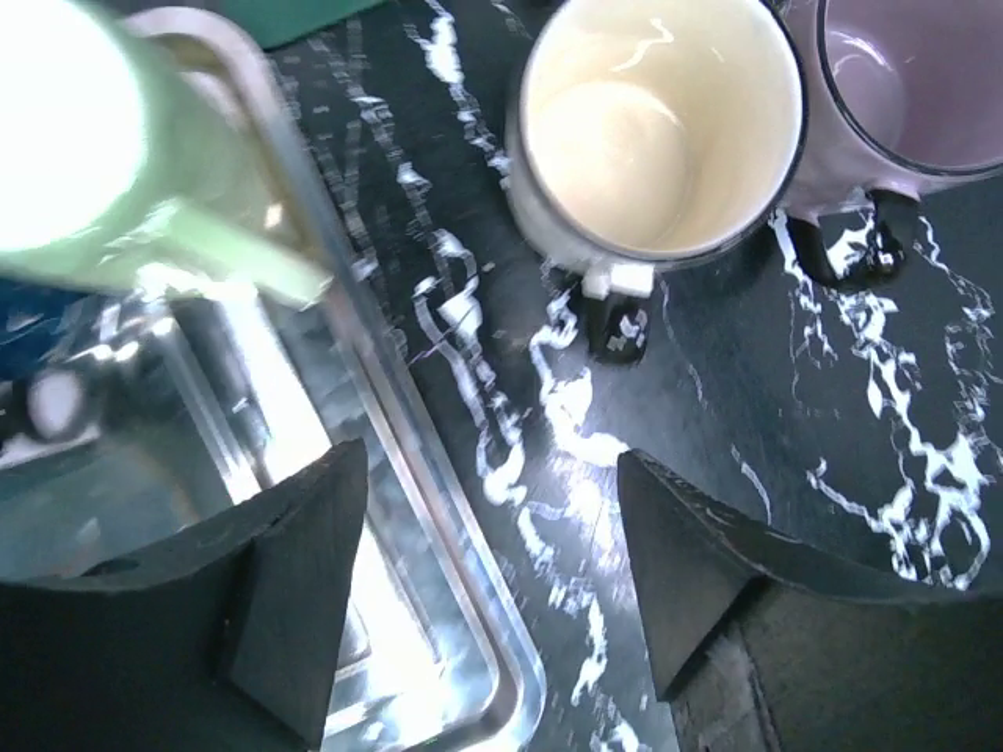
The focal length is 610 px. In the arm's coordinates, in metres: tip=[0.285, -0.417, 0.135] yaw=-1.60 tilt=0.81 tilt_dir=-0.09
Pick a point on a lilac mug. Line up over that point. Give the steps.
Lilac mug: pixel (900, 71)
Where the gripper would land: (479, 409)
Gap right in the image ~ 0.177 m
Gap up in the image ~ 0.148 m
Image right, in the arm's axes = (cos(yaw), sin(yaw)) = (cos(-1.60), sin(-1.60)) = (-0.029, -1.000)
Image up, in the arm's axes = (-sin(yaw), cos(yaw)) = (1.000, -0.029)
Move = gap right * image right + gap up * image up = 0.177 * (-0.029, -1.000) + 0.148 * (1.000, -0.029) = (0.143, -0.181) m
Goal = tip + move = (0.285, -0.417) + (0.143, -0.181) = (0.428, -0.598) m
Length of the move = sqrt(0.143**2 + (-0.181)**2) = 0.231 m
Lined up already (within 0.02 m)? 0.231 >= 0.02, so no
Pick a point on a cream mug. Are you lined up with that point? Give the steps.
Cream mug: pixel (655, 118)
Where the gripper would land: (479, 409)
Gap right in the image ~ 0.070 m
Gap up in the image ~ 0.123 m
Image right, in the arm's axes = (cos(yaw), sin(yaw)) = (cos(-1.60), sin(-1.60)) = (-0.029, -1.000)
Image up, in the arm's axes = (-sin(yaw), cos(yaw)) = (1.000, -0.029)
Move = gap right * image right + gap up * image up = 0.070 * (-0.029, -1.000) + 0.123 * (1.000, -0.029) = (0.121, -0.074) m
Goal = tip + move = (0.285, -0.417) + (0.121, -0.074) = (0.406, -0.491) m
Length of the move = sqrt(0.121**2 + (-0.074)**2) = 0.142 m
Lined up (within 0.02 m)? 0.142 >= 0.02, so no
